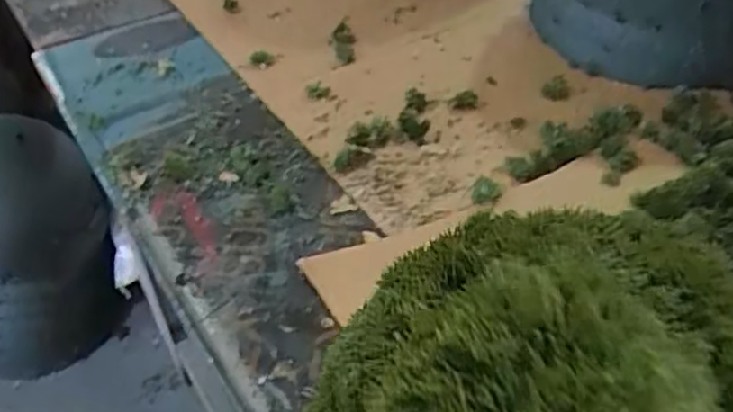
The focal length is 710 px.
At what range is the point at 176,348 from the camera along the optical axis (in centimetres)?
139.3

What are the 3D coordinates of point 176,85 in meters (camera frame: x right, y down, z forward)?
(-0.239, -0.151, 0.896)

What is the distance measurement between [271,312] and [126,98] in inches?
17.16

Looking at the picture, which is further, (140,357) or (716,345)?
(140,357)

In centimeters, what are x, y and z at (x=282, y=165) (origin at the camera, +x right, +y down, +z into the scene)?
(-9.0, -4.4, 76.3)

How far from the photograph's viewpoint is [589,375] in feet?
0.566

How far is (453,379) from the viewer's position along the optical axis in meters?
0.181

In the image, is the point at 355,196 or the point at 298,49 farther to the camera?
the point at 298,49

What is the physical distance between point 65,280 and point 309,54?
0.813m

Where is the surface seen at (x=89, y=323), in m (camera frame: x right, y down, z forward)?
(-0.567, 0.240, 1.482)

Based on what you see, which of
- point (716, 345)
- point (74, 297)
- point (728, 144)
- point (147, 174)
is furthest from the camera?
point (74, 297)

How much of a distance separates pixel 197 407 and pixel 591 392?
1341 millimetres

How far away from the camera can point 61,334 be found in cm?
145.9

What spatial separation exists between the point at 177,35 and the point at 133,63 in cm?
8.8

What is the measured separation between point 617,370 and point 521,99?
0.687 metres

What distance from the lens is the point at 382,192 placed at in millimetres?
705

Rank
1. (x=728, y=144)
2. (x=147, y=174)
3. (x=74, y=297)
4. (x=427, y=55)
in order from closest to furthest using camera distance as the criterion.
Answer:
(x=728, y=144), (x=147, y=174), (x=427, y=55), (x=74, y=297)

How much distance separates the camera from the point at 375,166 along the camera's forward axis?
2.436 ft

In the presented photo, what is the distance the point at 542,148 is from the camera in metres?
0.717

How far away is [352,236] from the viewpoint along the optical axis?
0.669 m

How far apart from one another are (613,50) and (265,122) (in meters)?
0.418

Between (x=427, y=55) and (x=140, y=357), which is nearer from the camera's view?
(x=427, y=55)

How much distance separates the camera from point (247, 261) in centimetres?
65.6
